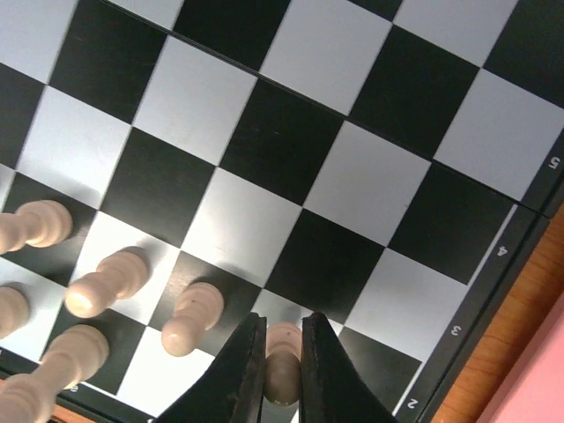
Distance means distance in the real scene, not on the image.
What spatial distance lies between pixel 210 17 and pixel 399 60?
0.203 ft

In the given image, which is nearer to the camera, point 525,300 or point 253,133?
point 253,133

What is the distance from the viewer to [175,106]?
4.45 inches

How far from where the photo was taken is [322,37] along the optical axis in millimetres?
109

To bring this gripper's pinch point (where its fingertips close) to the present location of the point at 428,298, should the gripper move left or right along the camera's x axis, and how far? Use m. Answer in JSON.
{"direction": "right", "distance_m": 0.050}

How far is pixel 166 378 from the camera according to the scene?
0.416 feet

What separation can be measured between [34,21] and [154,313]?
105 millimetres

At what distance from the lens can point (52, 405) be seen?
0.098m

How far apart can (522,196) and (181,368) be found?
0.133 metres

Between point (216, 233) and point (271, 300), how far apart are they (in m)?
0.030

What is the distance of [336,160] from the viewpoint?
0.373ft

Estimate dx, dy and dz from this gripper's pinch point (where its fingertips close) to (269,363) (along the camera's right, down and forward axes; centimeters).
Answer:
(-0.5, 0.6, -0.6)

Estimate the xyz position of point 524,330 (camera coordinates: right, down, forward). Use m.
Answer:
(0.096, 0.047, 0.136)

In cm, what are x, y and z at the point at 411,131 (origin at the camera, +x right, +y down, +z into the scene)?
(4.2, -2.6, 11.2)

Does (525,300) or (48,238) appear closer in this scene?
(48,238)

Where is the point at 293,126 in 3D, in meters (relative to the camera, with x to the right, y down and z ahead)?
(0.003, -0.028, 0.113)

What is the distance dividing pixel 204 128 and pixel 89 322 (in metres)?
0.082

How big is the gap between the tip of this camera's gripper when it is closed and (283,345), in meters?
0.007

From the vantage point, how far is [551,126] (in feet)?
0.362

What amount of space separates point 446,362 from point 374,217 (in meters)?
0.060

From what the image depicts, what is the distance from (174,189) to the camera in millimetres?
117

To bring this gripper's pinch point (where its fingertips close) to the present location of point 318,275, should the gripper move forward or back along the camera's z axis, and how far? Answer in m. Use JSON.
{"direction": "forward", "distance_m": 0.024}

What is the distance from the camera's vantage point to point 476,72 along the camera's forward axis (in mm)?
109

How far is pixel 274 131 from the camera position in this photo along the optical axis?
11.3cm
